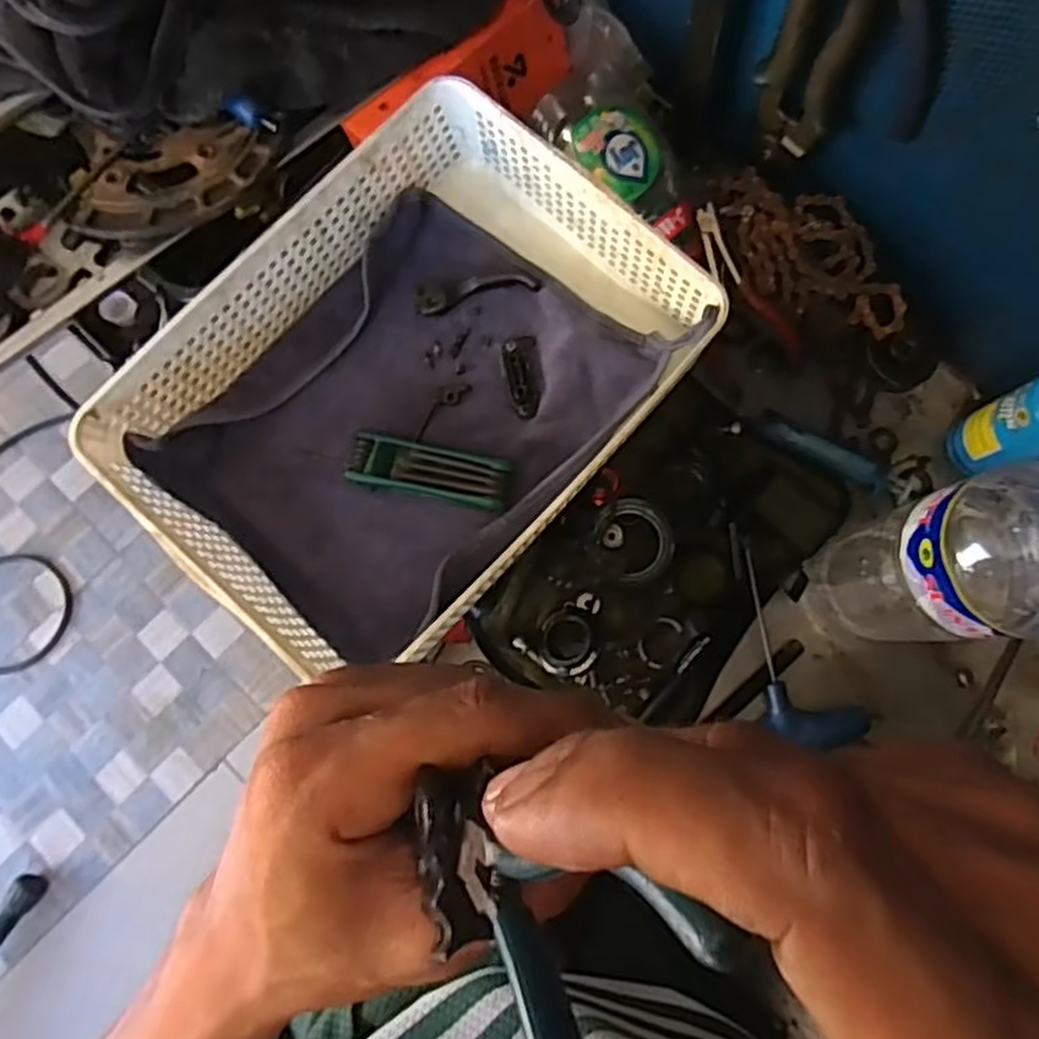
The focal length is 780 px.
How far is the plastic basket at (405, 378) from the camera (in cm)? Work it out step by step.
Edge pixels: (584, 174), (202, 590)
Actual size parallel to the image plane ≈ 36.9 cm
Apparent size = sqrt((584 - 202)^2 + (590 - 174)^2) = 565 px
Depth = focal length * actual size / apparent size = 780 * 36.9 / 565 = 50.9 cm
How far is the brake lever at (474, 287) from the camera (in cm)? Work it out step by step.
Edge pixels: (416, 306), (541, 281)
Actual size parallel to the image plane ≈ 8.9 cm
Apparent size = sqrt((541 - 416)^2 + (306 - 281)^2) = 127 px
Depth = focal length * actual size / apparent size = 780 * 8.9 / 127 = 54.7 cm
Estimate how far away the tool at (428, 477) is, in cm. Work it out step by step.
Edge pixels: (352, 456), (508, 487)
Actual size parallel to the image plane ≈ 10.6 cm
Apparent size = sqrt((508 - 352)^2 + (487 - 456)^2) = 159 px
Depth = focal length * actual size / apparent size = 780 * 10.6 / 159 = 52.0 cm
